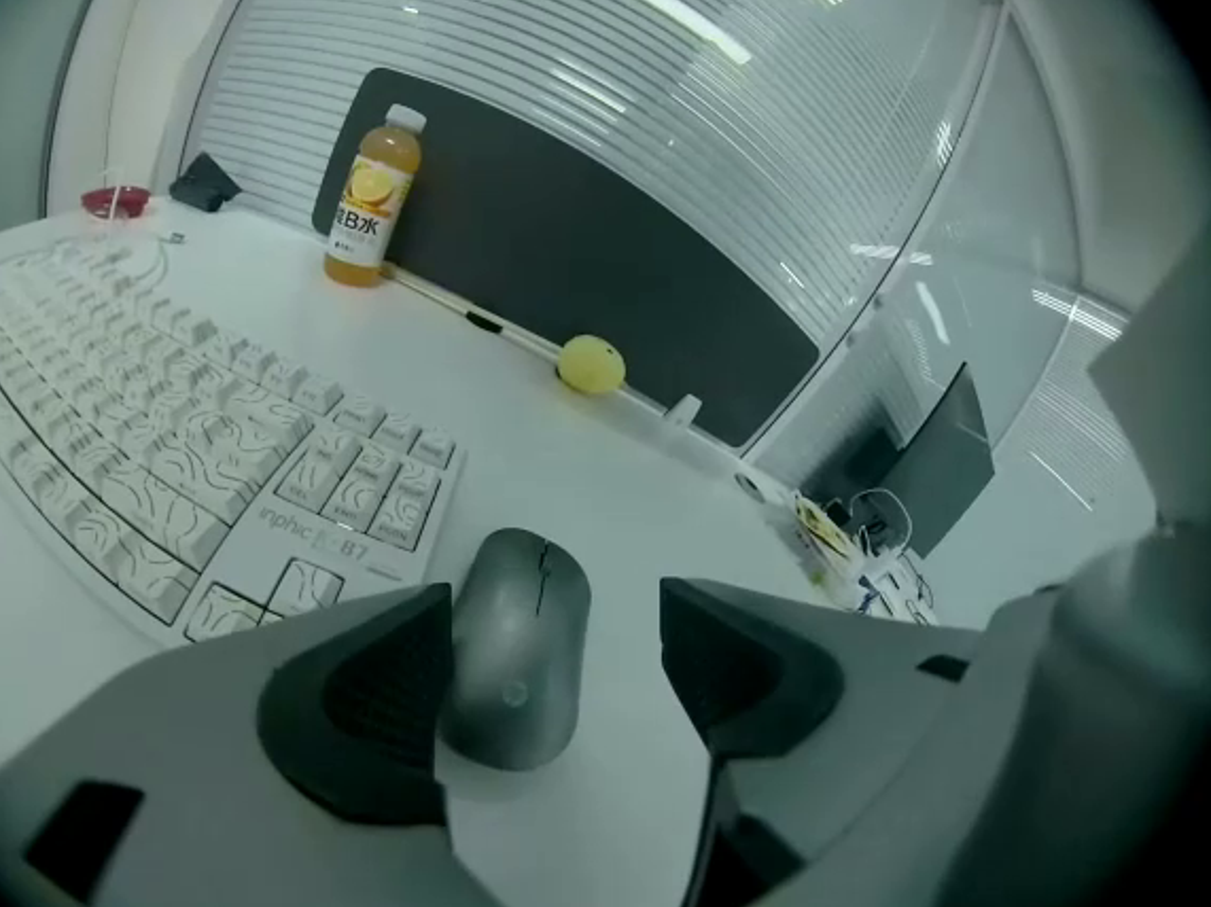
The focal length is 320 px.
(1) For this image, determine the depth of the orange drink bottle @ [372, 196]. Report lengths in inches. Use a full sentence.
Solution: The orange drink bottle @ [372, 196] sits 9.3 in from the camera.
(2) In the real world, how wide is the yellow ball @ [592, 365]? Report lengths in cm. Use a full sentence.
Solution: Side to side, the width of the yellow ball @ [592, 365] is about 8.0 cm.
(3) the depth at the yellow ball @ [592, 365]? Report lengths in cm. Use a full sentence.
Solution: The yellow ball @ [592, 365] sits 36.3 cm from the camera.
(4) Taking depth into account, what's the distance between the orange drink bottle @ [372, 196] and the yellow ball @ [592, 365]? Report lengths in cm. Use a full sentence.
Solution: The estimated distance from the yellow ball @ [592, 365] to the orange drink bottle @ [372, 196] is 28.9 cm.
